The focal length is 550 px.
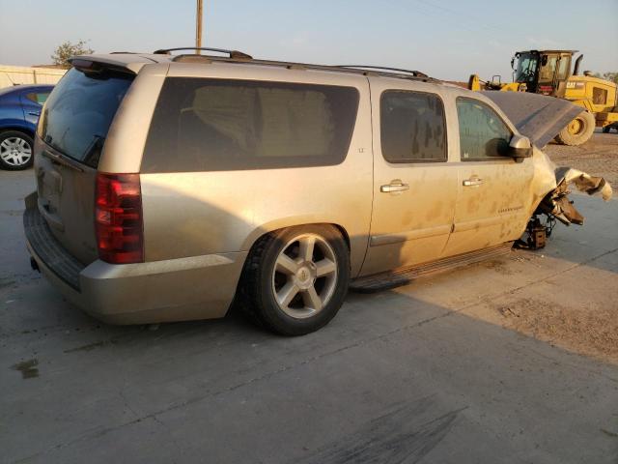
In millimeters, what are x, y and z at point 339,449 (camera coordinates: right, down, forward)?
(140, 1001, 2529)

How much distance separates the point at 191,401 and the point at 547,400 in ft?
6.35

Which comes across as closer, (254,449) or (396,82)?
(254,449)

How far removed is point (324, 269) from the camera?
3688 millimetres

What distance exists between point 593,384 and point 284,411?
6.08 ft

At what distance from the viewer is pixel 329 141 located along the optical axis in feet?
11.8

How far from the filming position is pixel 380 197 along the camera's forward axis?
3.87m

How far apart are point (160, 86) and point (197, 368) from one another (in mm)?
1596

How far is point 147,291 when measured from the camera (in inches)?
117

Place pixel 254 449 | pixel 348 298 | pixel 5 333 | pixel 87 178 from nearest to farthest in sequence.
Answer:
1. pixel 254 449
2. pixel 87 178
3. pixel 5 333
4. pixel 348 298

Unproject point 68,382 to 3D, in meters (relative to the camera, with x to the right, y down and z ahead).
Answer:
(-1.30, 0.81, 2.96)

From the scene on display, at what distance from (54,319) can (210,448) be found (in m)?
1.79

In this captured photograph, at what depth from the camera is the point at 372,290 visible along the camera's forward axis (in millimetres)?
4027

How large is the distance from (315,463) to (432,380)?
3.37 feet

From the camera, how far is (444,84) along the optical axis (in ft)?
15.1

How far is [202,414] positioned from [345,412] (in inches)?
28.5

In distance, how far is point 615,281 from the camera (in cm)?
511

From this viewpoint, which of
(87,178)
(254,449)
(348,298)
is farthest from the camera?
(348,298)

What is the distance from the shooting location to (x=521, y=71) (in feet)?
68.7

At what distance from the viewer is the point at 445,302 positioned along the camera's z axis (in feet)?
14.5

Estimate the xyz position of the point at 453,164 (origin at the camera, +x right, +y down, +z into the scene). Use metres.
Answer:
(1.16, -0.54, 4.40)

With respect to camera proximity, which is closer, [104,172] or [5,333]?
[104,172]

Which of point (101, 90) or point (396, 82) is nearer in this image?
point (101, 90)
